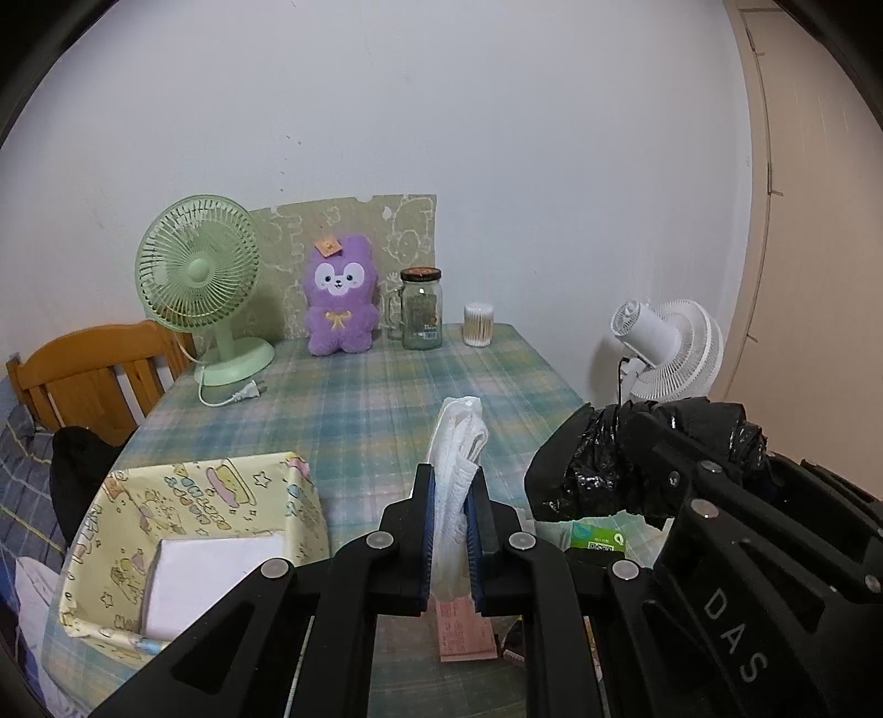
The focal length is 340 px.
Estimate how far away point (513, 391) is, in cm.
49.3
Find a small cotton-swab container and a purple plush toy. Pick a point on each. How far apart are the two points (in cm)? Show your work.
Small cotton-swab container: pixel (476, 315), depth ≈ 60.5 cm
Purple plush toy: pixel (338, 283), depth ≈ 55.8 cm
Difference across the image ≈ 25.0 cm
Depth difference = 60.5 − 55.8 = 4.7 cm
Distance = √(difference across the image² + depth difference²) = √(25.0² + 4.7²) = 25.4 cm
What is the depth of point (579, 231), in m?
0.675
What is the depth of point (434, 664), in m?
0.179
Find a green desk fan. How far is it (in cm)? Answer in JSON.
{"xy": [197, 263], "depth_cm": 36.6}
